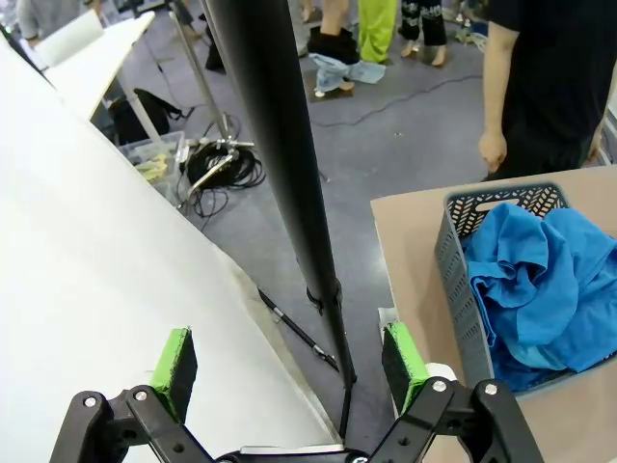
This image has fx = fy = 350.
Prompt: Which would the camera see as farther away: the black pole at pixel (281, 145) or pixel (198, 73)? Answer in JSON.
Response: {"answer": "pixel (198, 73)"}

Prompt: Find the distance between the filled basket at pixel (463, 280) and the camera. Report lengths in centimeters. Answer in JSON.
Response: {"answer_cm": 43.6}

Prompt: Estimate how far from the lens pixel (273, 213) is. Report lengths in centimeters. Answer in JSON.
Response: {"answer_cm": 172.9}

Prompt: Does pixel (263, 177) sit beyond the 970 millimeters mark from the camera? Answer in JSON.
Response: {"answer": true}

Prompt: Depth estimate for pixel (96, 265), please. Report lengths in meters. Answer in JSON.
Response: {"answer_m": 0.476}

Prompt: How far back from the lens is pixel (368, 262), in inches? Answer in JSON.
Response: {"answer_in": 60.2}

